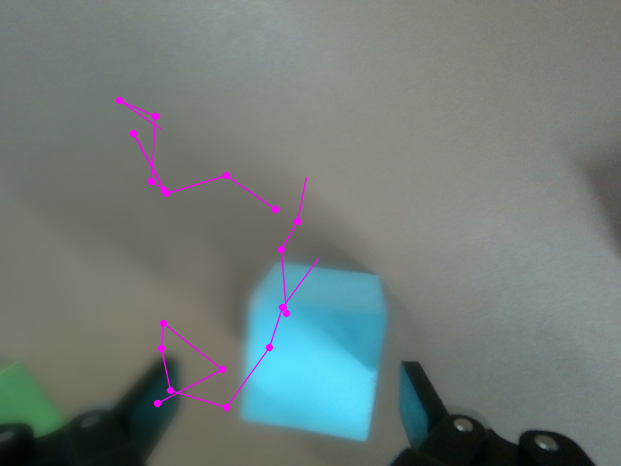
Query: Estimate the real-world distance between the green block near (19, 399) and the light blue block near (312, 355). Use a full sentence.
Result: The distance of the green block near (19, 399) from the light blue block near (312, 355) is about 21.1 cm.
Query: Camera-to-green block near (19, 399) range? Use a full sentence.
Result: The camera's distance to the green block near (19, 399) comes out to 24.1 cm.
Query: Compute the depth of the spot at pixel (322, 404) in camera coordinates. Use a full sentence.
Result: From the lens, the spot at pixel (322, 404) is about 16.6 cm away.
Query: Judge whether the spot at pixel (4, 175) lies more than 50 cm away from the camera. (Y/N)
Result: N
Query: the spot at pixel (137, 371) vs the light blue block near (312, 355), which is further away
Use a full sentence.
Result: Of the spot at pixel (137, 371) and the light blue block near (312, 355), the more remote from the camera is the spot at pixel (137, 371).
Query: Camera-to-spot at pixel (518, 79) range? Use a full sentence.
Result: The spot at pixel (518, 79) is at a depth of 18.6 cm.
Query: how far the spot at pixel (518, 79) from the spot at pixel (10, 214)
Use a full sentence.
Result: The spot at pixel (10, 214) lies at a distance from the spot at pixel (518, 79) of about 30.2 cm.
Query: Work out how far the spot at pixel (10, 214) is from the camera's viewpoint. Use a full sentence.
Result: The range from the camera to the spot at pixel (10, 214) is 23.2 cm.
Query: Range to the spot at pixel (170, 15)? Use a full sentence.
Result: From where the picture was taken, the spot at pixel (170, 15) is about 20.0 cm away.
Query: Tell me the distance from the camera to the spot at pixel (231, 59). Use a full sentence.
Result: The depth of the spot at pixel (231, 59) is 20.0 cm.
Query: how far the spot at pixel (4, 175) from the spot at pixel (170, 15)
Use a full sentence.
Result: A straight line from the spot at pixel (4, 175) to the spot at pixel (170, 15) would be 14.1 cm long.
